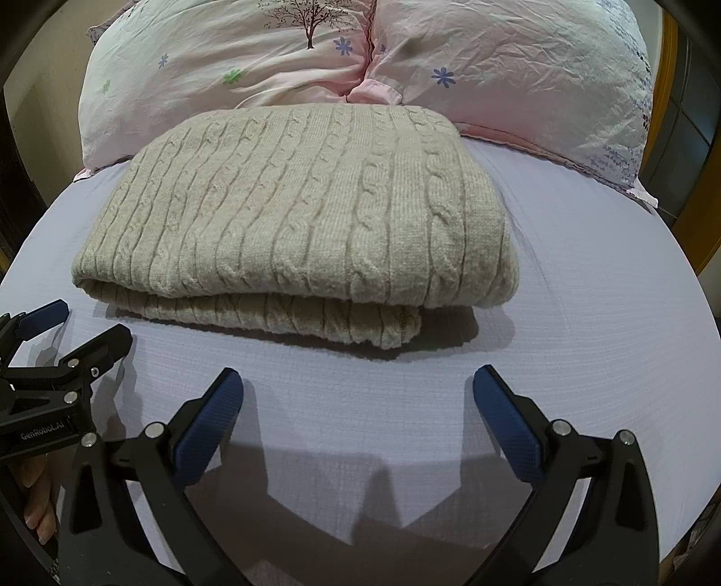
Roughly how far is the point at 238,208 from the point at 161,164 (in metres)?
0.09

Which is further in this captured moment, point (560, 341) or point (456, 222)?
point (560, 341)

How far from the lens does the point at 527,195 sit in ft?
0.66

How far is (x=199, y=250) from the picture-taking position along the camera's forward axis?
100 mm

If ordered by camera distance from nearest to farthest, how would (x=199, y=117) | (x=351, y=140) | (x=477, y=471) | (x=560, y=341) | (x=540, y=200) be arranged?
(x=477, y=471) → (x=560, y=341) → (x=351, y=140) → (x=199, y=117) → (x=540, y=200)

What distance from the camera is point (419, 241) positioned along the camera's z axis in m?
0.09

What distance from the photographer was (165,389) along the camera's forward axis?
10.2cm

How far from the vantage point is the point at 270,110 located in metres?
0.16

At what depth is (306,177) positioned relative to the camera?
11.9cm

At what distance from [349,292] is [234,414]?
0.07m

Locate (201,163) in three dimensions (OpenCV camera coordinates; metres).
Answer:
(-0.094, -0.079, 0.132)

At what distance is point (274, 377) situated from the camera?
11.0 cm

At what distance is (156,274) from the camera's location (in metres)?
0.11

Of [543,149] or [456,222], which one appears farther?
[543,149]

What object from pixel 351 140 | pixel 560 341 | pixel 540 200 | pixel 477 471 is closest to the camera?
pixel 477 471

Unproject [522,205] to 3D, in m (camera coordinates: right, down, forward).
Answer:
(0.134, -0.074, 0.189)

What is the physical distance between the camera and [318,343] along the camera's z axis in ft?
0.39

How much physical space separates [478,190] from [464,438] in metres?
0.10

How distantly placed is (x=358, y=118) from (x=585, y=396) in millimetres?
212

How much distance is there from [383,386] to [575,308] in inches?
4.96

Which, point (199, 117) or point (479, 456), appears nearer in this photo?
point (479, 456)

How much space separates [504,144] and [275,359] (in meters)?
0.34

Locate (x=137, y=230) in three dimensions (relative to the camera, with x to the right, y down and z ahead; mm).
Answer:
(-122, -36, 113)
